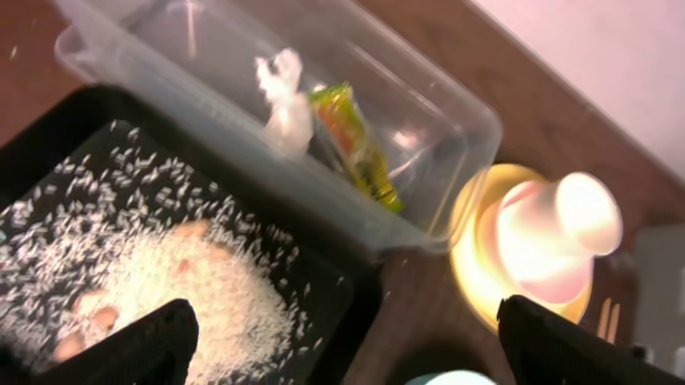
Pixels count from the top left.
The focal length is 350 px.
- finger alignment to the tissue at x=284, y=96: 2.0 inches left; 0.6 inches up
- tool tip to the tissue at x=284, y=96 along axis: 9.1 inches
